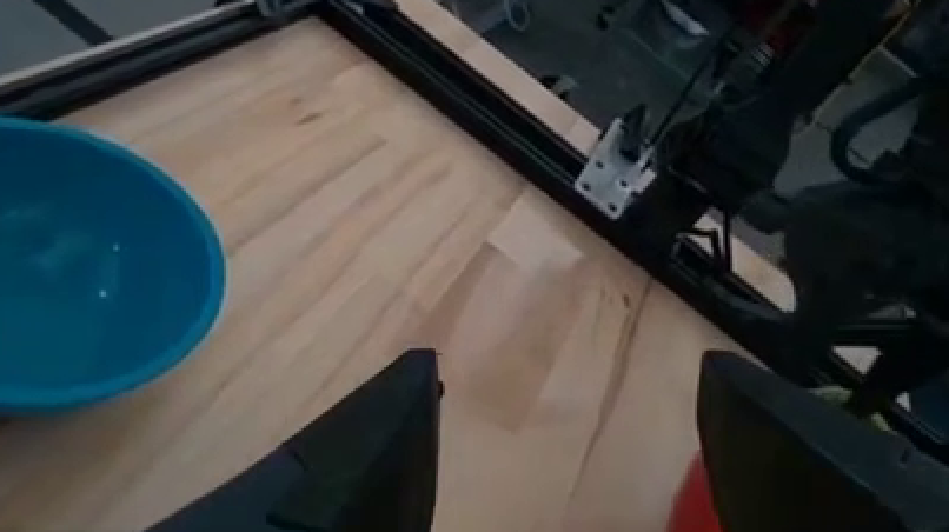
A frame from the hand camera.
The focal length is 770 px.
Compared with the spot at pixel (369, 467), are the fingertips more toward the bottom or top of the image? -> top
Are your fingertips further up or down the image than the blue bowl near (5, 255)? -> down
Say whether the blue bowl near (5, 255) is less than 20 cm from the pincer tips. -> no
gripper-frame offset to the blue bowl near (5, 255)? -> left 25.2 cm, down 6.5 cm and forward 23.9 cm
